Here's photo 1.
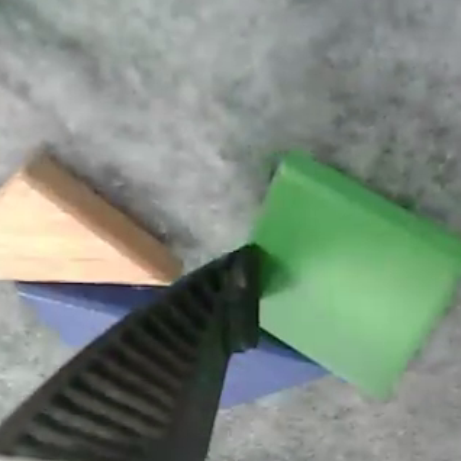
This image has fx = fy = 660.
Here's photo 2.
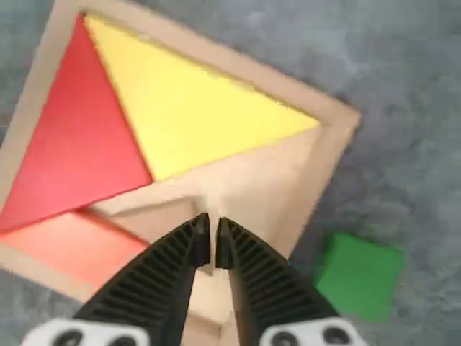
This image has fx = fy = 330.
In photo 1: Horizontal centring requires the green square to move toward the left.
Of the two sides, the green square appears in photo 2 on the right.
